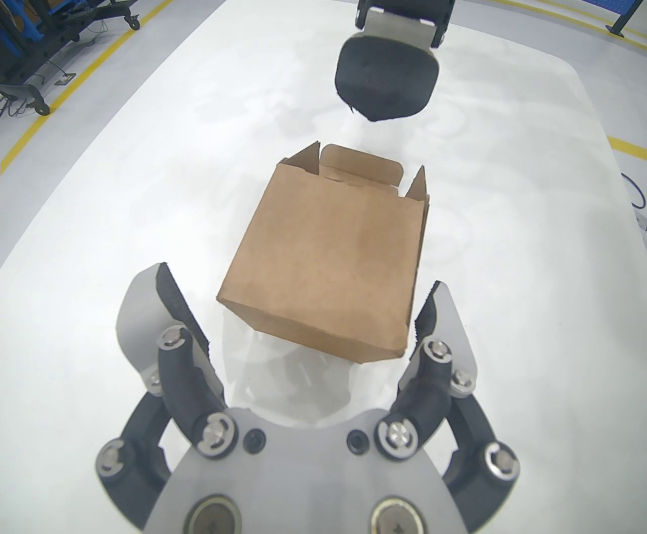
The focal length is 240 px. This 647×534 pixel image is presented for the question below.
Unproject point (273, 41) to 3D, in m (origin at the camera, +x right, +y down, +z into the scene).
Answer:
(-0.050, -0.322, 0.323)

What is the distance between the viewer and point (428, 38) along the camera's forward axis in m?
0.124

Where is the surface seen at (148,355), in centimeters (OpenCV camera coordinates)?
(-5.1, 2.7, 7.5)

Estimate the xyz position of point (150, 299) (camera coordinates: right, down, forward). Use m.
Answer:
(-0.055, 0.010, 0.082)

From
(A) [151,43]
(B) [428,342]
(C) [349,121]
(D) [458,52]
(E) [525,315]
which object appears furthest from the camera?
(A) [151,43]

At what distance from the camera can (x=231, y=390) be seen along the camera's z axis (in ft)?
0.522

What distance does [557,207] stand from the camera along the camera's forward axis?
0.225 metres

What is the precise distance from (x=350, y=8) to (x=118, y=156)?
0.425 m

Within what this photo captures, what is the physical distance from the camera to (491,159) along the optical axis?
245 mm

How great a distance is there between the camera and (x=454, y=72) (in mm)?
303

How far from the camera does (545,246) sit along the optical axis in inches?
8.16

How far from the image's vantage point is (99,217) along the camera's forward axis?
0.692ft

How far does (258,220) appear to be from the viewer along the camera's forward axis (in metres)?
0.118

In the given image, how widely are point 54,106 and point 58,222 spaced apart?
74.12 inches

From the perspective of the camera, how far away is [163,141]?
0.247 metres

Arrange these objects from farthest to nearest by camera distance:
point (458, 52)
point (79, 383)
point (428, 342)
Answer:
point (458, 52), point (79, 383), point (428, 342)

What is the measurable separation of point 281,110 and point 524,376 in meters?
0.332

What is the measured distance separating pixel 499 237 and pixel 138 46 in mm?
2323

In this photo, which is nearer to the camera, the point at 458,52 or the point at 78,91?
the point at 458,52

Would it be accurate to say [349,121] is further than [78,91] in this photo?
No

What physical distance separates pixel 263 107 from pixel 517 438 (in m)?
0.371

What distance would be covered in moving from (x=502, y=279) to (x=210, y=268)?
0.239m

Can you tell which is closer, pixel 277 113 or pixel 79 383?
pixel 79 383
